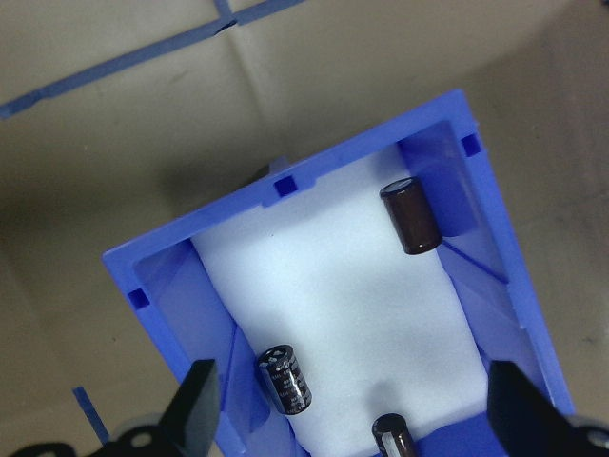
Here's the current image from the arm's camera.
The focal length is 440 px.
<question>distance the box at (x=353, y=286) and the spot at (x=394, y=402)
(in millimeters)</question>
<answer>115 millimeters</answer>
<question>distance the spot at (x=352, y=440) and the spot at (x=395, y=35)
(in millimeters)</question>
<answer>339 millimeters</answer>
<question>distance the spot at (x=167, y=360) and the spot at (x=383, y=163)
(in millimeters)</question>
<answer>205 millimeters</answer>
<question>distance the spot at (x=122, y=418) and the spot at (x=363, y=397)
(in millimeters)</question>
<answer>210 millimeters</answer>
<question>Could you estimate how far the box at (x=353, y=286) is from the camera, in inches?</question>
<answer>14.0 inches</answer>
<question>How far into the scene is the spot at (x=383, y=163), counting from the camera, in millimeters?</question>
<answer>337 millimeters</answer>
